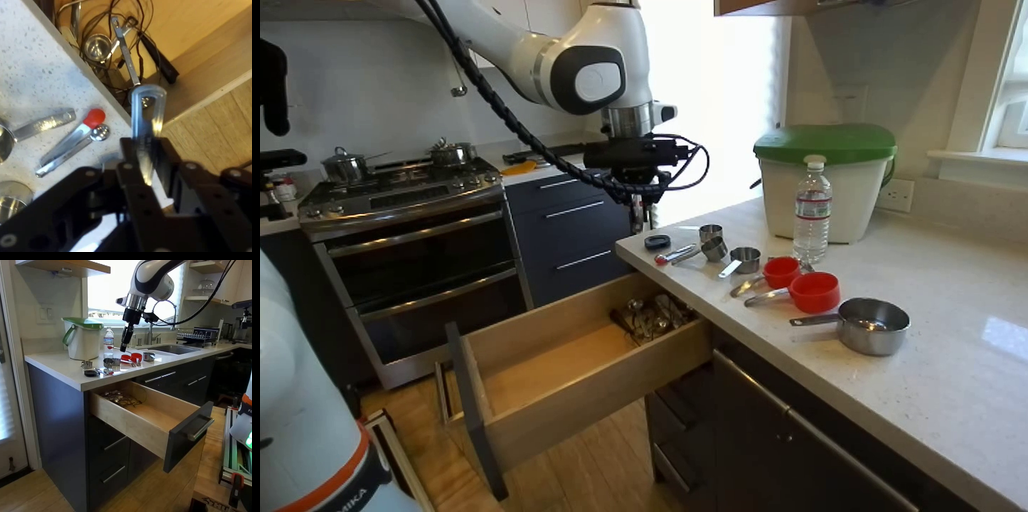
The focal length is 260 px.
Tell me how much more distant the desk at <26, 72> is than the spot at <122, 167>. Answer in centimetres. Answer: 12.5 centimetres
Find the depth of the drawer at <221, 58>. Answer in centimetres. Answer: 41.5 centimetres
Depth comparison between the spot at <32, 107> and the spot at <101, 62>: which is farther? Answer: the spot at <101, 62>
